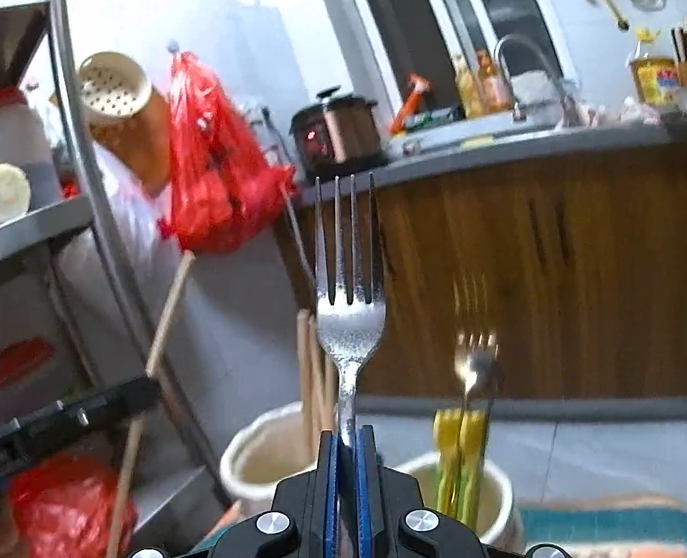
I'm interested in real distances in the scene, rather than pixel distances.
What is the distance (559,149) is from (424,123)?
821mm

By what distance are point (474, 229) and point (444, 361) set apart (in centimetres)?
40.3

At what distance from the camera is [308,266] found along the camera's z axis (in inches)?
49.40

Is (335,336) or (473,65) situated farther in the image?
(473,65)

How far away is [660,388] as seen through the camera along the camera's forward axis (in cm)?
81.6

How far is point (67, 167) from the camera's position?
0.62 m

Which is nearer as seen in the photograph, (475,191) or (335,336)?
(335,336)

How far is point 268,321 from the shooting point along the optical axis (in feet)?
4.04

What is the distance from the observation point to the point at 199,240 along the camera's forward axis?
97.2cm

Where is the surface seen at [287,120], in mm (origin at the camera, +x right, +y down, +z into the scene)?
(-200, -579, 1400)

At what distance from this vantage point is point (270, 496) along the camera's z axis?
0.18m

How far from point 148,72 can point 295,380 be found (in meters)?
1.05

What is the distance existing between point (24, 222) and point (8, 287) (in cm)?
37.3

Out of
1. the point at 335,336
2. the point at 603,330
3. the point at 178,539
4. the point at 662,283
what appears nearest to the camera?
the point at 335,336

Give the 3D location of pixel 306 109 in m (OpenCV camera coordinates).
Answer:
(-0.116, -0.542, 1.220)

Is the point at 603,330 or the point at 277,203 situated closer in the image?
the point at 603,330

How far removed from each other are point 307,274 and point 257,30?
96.8 centimetres

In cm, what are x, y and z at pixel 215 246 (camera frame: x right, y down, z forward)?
(-32.7, -9.1, 101.8)

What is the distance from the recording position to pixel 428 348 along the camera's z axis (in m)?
1.15

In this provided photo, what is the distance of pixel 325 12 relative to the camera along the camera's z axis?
136.2 cm

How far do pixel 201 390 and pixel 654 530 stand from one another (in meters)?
1.01

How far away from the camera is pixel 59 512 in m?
0.37

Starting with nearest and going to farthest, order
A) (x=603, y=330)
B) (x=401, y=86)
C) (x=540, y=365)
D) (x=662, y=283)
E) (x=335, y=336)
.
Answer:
(x=335, y=336) → (x=662, y=283) → (x=603, y=330) → (x=540, y=365) → (x=401, y=86)
